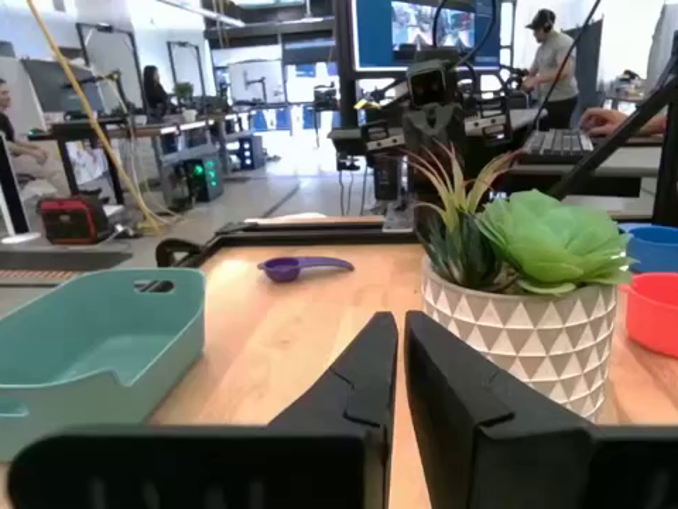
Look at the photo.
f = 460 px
In this image, the depth of the spot at (x=110, y=416) is roughly 0.33 m.
The z-distance from the camera to the spot at (x=154, y=78) is 4.50 m.
Looking through the camera, the spot at (x=137, y=88) is about 4.53 m away.
